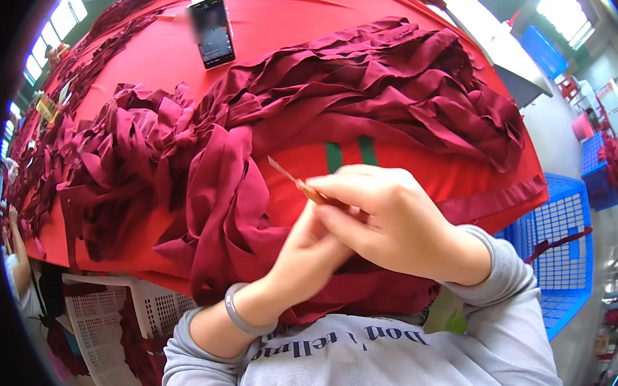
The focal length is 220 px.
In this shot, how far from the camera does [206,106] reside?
0.31 m

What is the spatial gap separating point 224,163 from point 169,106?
0.18 m

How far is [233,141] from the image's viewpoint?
24.9 cm

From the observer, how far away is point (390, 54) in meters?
0.35

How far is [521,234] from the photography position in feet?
3.04

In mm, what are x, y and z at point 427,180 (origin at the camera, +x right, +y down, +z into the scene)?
(177, -21, 295)

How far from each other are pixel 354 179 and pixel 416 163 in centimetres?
20.2

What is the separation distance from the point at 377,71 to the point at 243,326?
0.40 m

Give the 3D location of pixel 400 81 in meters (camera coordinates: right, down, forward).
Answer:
(0.166, -0.213, 0.348)

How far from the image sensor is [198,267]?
22.5 cm

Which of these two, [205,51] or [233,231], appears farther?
[205,51]

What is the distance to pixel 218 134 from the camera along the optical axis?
24.1 cm

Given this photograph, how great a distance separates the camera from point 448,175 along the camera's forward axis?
0.960ft

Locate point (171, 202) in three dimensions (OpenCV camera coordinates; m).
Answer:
(-0.197, 0.012, 0.266)

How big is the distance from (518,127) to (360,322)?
476mm

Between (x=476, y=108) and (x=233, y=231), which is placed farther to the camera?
(x=476, y=108)

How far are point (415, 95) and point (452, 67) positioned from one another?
17.6 centimetres

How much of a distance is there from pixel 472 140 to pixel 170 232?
0.51m

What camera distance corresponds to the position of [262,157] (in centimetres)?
30.6

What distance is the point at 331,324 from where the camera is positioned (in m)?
0.25
